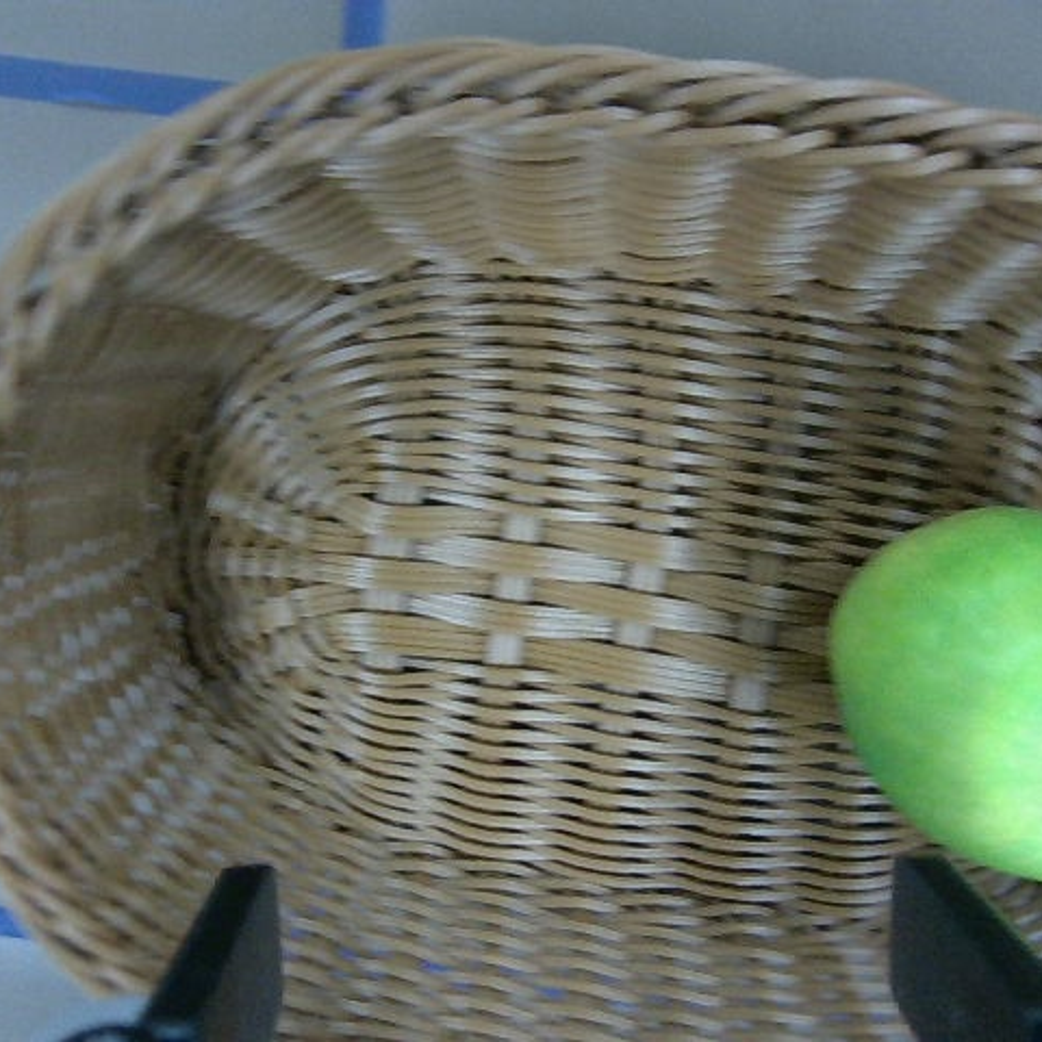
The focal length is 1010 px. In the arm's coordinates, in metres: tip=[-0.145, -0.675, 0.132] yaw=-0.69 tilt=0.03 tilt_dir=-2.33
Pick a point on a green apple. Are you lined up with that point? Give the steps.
Green apple: at (1012, 641)
Spot straight below the gripper: (550, 684)
Offset right in the picture ≈ 0.094 m
Offset up in the picture ≈ 0.022 m
Picture right, in the arm's axes = (cos(yaw), sin(yaw)) = (cos(-0.69), sin(-0.69)) = (0.771, -0.637)
Picture up, in the arm's axes = (-sin(yaw), cos(yaw)) = (0.637, 0.771)
Move = offset right × picture right + offset up × picture up = 0.094 × (0.771, -0.637) + 0.022 × (0.637, 0.771) = (0.086, -0.043) m
Goal = tip + move = (-0.145, -0.675) + (0.086, -0.043) = (-0.059, -0.718) m
Length of the move = √(0.086² + (-0.043)²) = 0.096 m
Lined up (within 0.02 m)? 0.096 ≥ 0.02, so no
